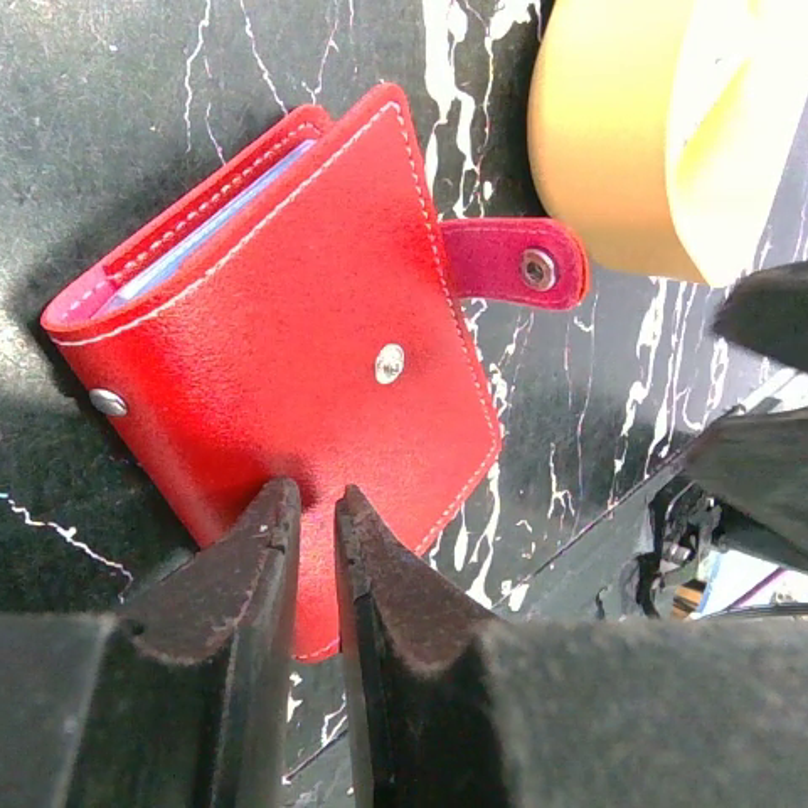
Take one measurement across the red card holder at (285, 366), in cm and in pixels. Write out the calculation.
Physical size ≈ 8.4 cm
Edge pixels: (167, 497), (487, 221)
Size in the image = sqrt((487 - 167)^2 + (497 - 221)^2) = 423 px
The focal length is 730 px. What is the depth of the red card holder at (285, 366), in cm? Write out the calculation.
Distance from the camera = focal length * physical size / size in the image = 730 * 8.4 / 423 = 14.5 cm
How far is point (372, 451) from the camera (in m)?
0.161
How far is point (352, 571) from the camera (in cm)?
9.9
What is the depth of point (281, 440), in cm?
14.1
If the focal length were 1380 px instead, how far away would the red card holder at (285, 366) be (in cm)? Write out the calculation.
Distance from the camera = focal length * physical size / size in the image = 1380 * 8.4 / 423 = 27.4 cm
